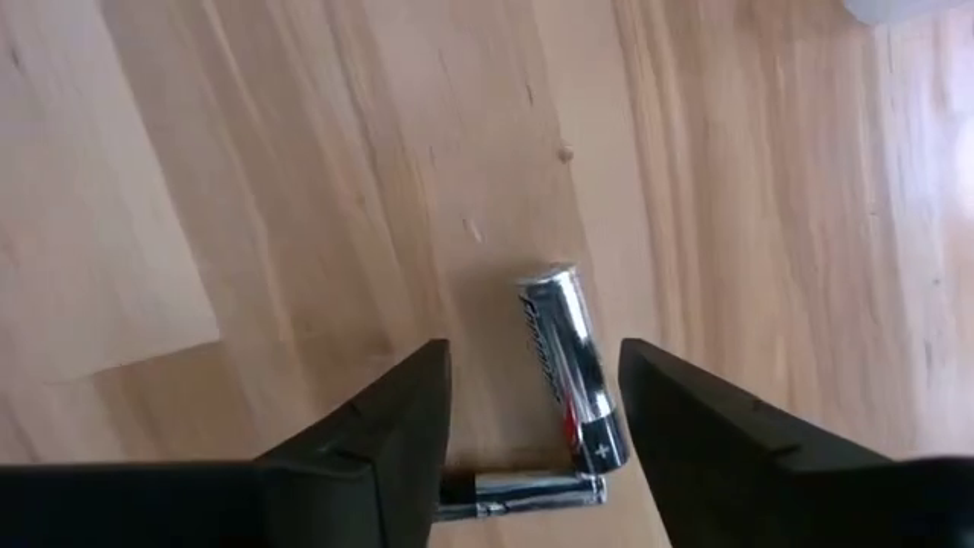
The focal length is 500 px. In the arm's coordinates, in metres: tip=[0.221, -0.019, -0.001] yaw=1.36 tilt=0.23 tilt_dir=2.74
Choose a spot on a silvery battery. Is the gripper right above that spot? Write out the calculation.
Silvery battery: at (571, 366)
Where the gripper would land: (540, 355)
Error right in the image ≈ 0.007 m
Error up in the image ≈ -0.003 m
Image right, in the arm's axes = (cos(yaw), sin(yaw)) = (cos(1.36), sin(1.36)) = (0.209, 0.978)
Image up, in the arm's axes = (-sin(yaw), cos(yaw)) = (-0.978, 0.209)
Move = error right × image right + error up × image up = 0.007 × (0.209, 0.978) + (-0.003) × (-0.978, 0.209) = (0.004, 0.006) m
New position = tip + move = (0.221, -0.019) + (0.004, 0.006) = (0.225, -0.013) m
Length of the move = √(0.004² + 0.006²) = 0.007 m
Lined up (within 0.02 m)? 0.007 < 0.02, so yes
